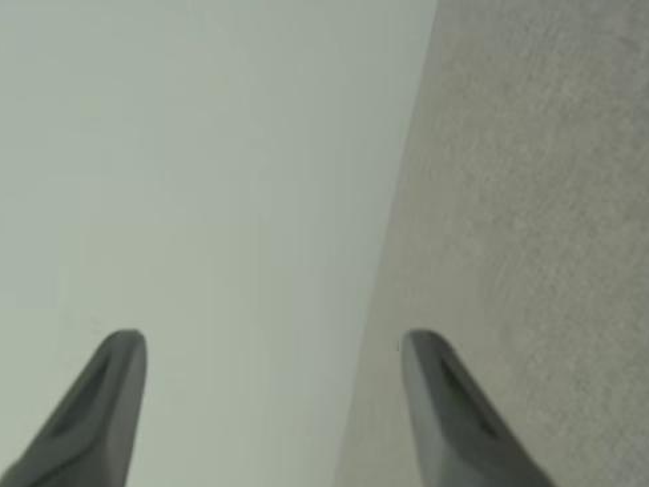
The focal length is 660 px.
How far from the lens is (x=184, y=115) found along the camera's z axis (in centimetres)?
58.1

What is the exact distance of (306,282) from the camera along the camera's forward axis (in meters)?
0.68

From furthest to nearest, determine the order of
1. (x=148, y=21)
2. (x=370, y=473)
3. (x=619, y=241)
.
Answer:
(x=148, y=21) > (x=370, y=473) > (x=619, y=241)

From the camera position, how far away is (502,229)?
0.23 metres

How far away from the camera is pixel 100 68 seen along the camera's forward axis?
1.807 feet

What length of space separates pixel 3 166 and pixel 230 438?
0.40 m

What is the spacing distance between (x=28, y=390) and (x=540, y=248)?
25.62 inches

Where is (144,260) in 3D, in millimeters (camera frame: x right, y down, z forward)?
(-182, 16, 641)

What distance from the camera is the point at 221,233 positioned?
64.0 centimetres

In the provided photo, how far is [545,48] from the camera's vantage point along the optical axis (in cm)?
21.1

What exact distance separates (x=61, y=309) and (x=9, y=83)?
0.757 feet

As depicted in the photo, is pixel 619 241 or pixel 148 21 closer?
pixel 619 241

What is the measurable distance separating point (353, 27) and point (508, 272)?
0.40m

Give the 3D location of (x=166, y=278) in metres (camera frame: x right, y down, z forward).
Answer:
(-0.163, 0.035, 0.653)

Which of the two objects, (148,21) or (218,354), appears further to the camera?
(218,354)

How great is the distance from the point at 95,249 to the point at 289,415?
30.5 cm

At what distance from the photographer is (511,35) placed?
23.5cm

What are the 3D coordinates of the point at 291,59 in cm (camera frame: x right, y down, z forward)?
(-3.0, -15.7, 57.3)

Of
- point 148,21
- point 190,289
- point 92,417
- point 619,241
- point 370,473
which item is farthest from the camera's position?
point 190,289

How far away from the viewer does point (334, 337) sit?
71.9cm

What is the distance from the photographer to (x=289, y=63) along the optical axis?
57.5 centimetres

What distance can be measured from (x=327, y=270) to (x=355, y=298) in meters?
0.05

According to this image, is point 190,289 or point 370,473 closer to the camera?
point 370,473
